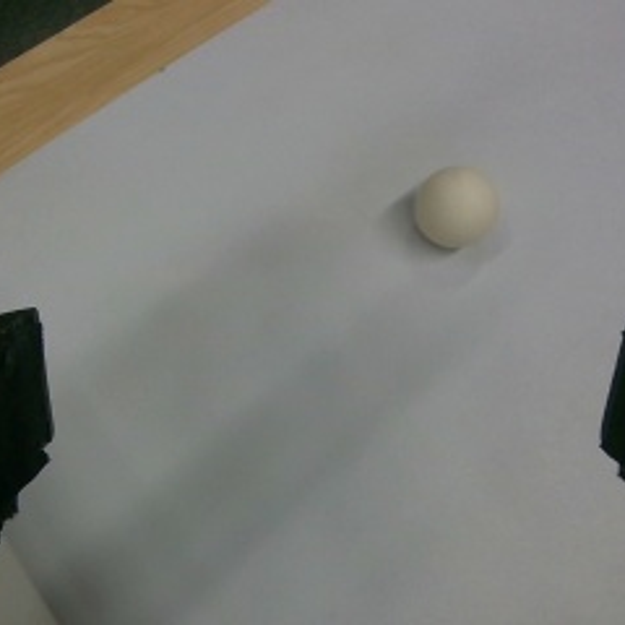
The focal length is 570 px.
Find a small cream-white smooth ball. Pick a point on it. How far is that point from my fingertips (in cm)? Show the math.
Where the fingertips would meet: at (321, 350), depth ≈ 11.4 cm
Small cream-white smooth ball: at (454, 194), depth ≈ 26.5 cm
Forward = object depth − fingertip depth = 26.5 − 11.4 = 15.1 cm
Right of the fingertips ≈ 7.5 cm
Down from the fingertips ≈ -6.3 cm
Distance = √(forward² + right² + down²) = √(15.1² + 7.5² + (-6.3)²) = 18.0 cm
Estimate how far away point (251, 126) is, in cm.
33.0
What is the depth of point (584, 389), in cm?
26.5
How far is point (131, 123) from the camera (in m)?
0.333
